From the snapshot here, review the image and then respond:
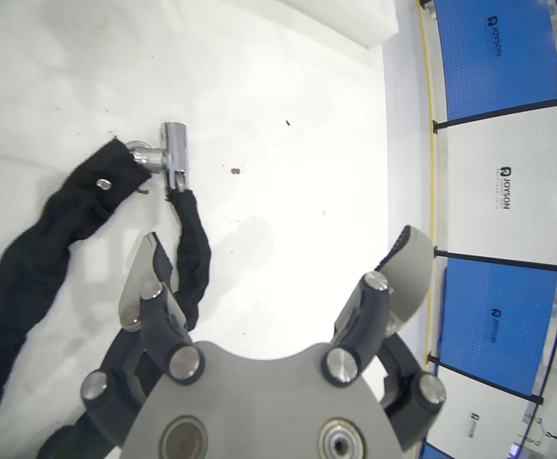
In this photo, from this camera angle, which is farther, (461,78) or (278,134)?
(461,78)

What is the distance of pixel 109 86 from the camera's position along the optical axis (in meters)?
0.142

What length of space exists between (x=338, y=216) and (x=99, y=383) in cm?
29.2

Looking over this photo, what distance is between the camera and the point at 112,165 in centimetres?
13.6

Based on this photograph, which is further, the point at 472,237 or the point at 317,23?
the point at 472,237

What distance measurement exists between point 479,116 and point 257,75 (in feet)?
9.129

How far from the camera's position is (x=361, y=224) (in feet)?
1.116

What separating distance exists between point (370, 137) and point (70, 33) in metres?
0.367

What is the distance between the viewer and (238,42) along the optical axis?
19.6 cm

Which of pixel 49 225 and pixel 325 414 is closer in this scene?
pixel 325 414

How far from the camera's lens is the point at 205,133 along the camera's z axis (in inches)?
7.27

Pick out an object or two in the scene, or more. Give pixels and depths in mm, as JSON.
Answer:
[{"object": "lock cylinder", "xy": [173, 151], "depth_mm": 157}]

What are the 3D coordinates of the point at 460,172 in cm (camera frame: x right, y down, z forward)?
(199.3, -50.6, 208.7)

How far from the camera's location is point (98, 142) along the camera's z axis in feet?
0.465

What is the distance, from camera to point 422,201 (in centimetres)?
208.4

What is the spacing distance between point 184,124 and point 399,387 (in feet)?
0.693

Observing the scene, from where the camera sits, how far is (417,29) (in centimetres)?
194.3

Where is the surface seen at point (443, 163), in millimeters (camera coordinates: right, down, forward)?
(1912, -638, 2216)
